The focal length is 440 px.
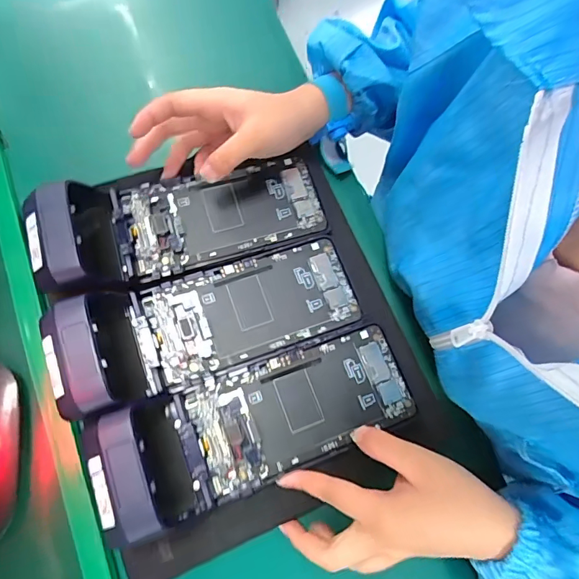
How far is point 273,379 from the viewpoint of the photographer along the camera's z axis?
0.324 meters

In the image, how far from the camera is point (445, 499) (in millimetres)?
266

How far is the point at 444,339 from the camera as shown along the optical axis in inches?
10.87

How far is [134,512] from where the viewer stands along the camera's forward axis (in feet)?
0.858

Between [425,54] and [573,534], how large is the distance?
0.907ft

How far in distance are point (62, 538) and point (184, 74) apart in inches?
26.34

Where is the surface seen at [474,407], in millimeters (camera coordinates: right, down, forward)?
(113, 72, 270)

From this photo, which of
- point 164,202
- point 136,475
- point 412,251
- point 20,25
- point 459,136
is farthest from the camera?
point 20,25

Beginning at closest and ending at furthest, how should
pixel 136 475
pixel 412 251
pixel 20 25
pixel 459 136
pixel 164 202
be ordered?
1. pixel 459 136
2. pixel 136 475
3. pixel 412 251
4. pixel 164 202
5. pixel 20 25

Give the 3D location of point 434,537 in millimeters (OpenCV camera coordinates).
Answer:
(88, 150, 268)

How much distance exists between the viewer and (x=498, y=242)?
0.234 meters

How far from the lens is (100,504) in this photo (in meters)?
0.264

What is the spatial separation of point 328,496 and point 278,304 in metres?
0.139

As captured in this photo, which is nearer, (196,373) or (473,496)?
(473,496)

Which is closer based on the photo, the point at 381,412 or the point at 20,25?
the point at 381,412

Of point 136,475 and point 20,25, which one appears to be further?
point 20,25

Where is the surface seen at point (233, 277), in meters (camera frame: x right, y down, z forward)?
(-0.043, -0.009, 0.345)

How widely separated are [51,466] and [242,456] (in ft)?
0.437

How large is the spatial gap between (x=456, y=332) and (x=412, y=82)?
153 mm

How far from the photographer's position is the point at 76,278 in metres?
0.305

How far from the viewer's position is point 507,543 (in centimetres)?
25.2

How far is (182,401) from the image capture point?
1.033 feet

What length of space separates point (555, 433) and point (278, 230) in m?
0.232
